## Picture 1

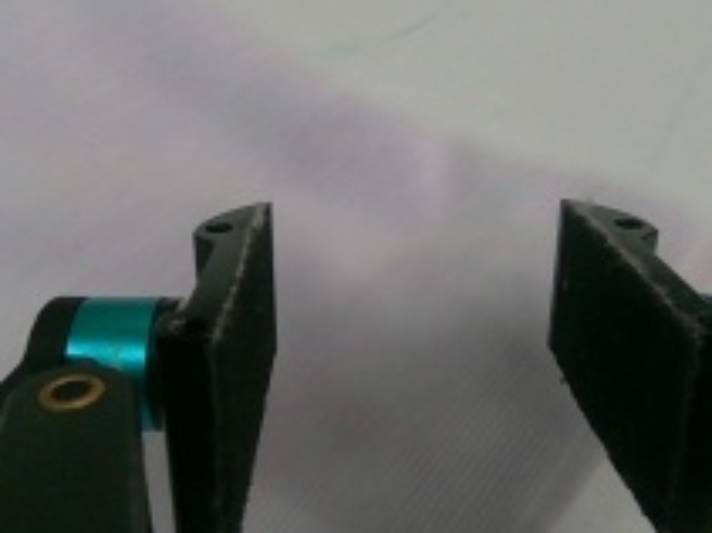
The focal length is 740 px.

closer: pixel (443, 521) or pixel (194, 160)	pixel (443, 521)
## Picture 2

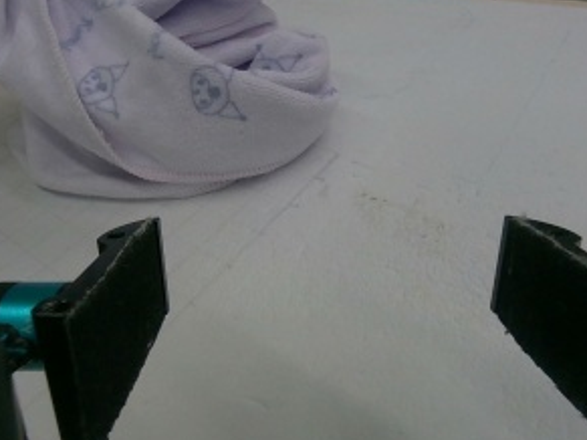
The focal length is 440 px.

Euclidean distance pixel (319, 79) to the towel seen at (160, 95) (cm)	8.6
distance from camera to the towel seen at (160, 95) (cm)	20.2
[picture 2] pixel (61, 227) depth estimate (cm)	22.9
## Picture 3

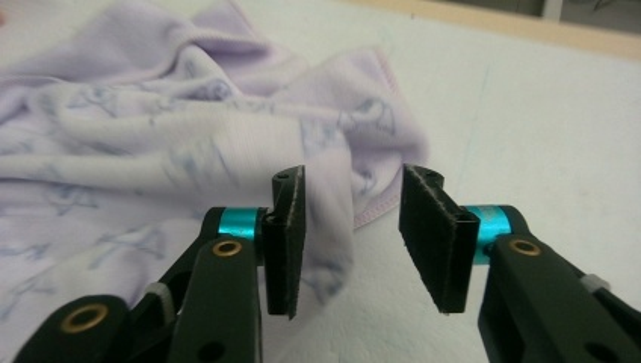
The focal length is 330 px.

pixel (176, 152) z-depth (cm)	14.4
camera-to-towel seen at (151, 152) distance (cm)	15.2
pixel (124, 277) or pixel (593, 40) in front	pixel (124, 277)
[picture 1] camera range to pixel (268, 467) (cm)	14.6
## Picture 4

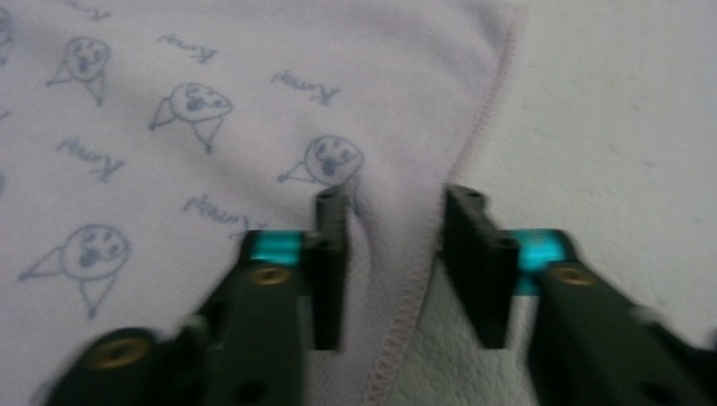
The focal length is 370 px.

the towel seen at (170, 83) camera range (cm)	14.4
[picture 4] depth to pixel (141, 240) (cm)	11.4
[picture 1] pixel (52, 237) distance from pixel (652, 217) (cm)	14.3
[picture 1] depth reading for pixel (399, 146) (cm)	18.5
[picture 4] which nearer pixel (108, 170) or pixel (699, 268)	pixel (699, 268)
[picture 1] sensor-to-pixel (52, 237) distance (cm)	17.7
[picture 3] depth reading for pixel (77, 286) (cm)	11.5
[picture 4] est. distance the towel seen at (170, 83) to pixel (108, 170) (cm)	4.1
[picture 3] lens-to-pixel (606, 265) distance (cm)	15.0
